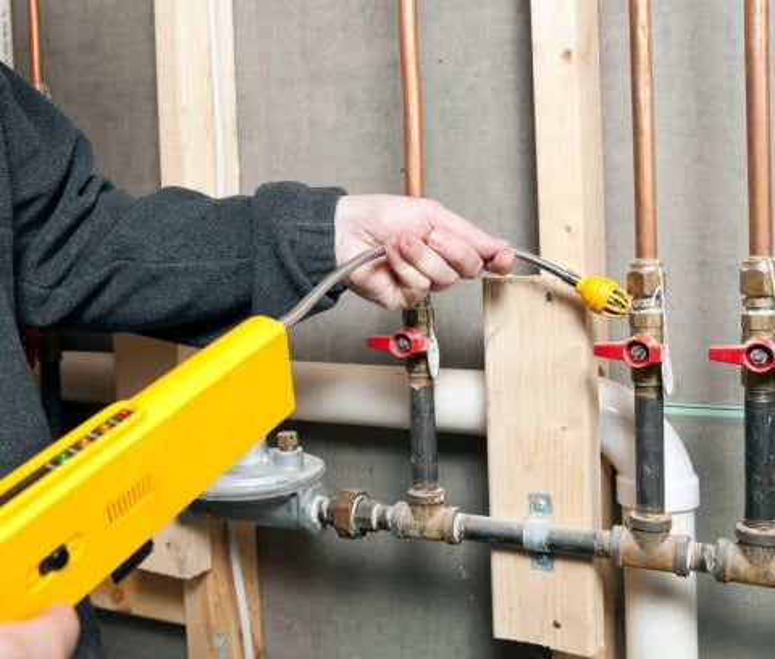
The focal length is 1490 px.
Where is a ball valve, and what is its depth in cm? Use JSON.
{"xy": [632, 351], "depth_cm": 114.5}
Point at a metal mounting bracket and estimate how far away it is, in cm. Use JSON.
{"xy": [538, 532], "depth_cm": 120.7}
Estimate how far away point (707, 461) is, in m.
1.28
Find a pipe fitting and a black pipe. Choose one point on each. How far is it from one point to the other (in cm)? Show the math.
Pipe fitting: at (651, 551), depth ≈ 115.6 cm
Black pipe: at (549, 535), depth ≈ 120.0 cm
Offset across the image ≈ 7.4 cm
Depth offset = 120.0 - 115.6 = 4.4 cm
Straight-line distance = √(offset across the image² + depth offset²) = √(7.4² + 4.4²) = 8.6 cm
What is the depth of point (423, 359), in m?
1.24
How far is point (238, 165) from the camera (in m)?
1.47
